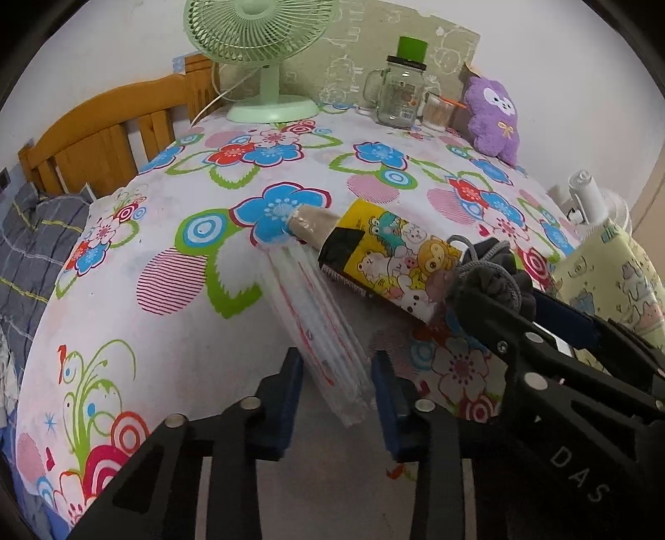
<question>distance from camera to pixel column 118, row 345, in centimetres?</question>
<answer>approx. 11.7 centimetres</answer>
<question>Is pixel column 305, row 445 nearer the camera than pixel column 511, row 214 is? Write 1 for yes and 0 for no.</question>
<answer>1</answer>
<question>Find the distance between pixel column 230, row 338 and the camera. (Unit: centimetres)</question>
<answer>approx. 13.4 centimetres</answer>
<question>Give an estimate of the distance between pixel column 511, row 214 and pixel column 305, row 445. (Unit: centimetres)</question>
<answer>approx. 33.6 centimetres</answer>
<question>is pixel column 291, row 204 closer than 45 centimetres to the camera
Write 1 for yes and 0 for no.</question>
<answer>1</answer>
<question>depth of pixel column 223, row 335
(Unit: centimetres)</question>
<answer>approx. 13.4 centimetres</answer>
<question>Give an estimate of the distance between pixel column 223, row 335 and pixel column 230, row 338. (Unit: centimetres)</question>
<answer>approx. 0.5 centimetres</answer>
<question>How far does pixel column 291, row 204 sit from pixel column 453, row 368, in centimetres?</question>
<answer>approx. 17.8 centimetres</answer>
